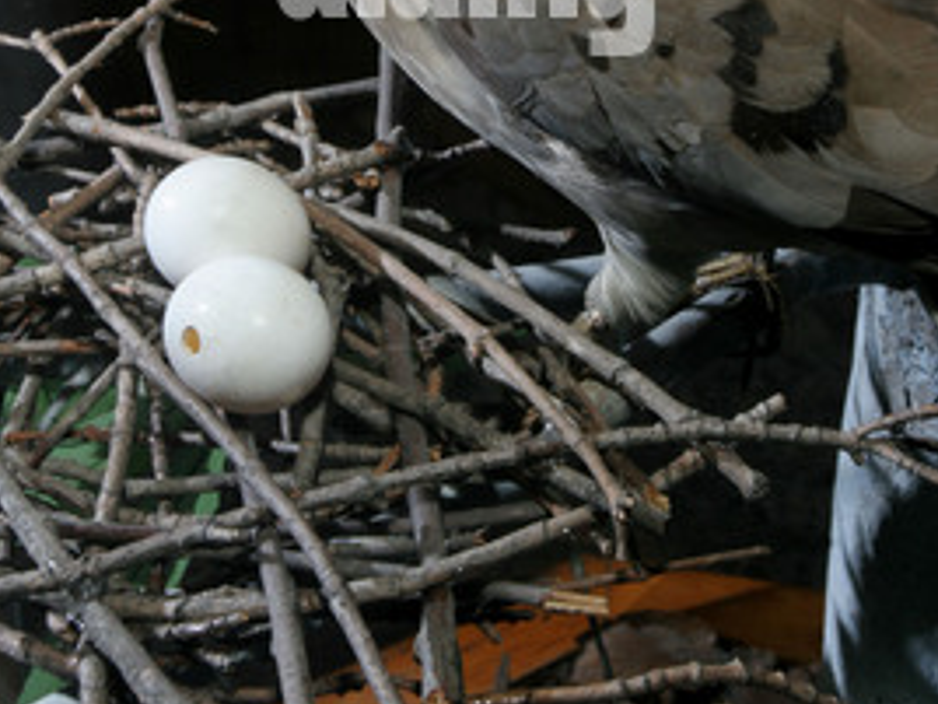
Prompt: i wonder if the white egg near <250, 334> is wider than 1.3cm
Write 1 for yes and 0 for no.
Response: 1

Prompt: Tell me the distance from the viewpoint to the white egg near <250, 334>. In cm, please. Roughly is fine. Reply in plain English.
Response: Roughly 41cm from the viewpoint.

